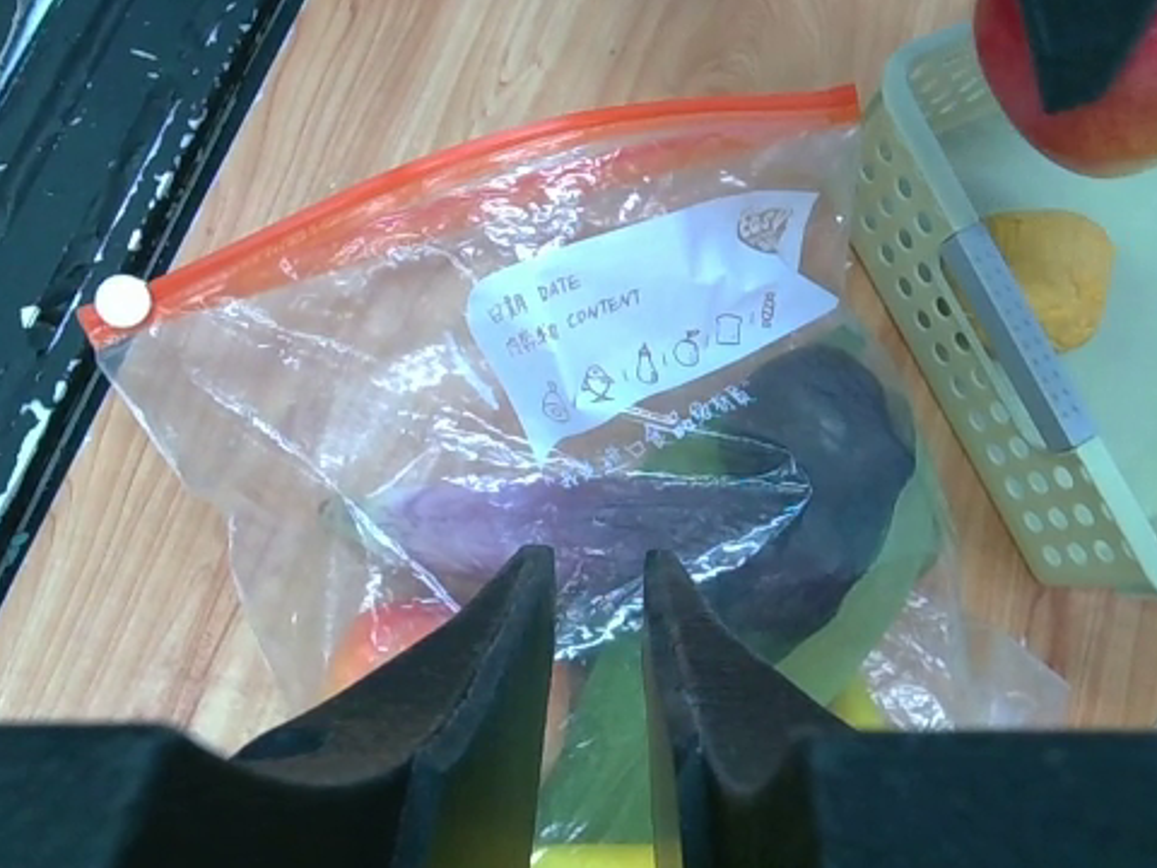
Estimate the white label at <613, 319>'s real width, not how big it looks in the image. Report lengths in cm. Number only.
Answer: 5.0
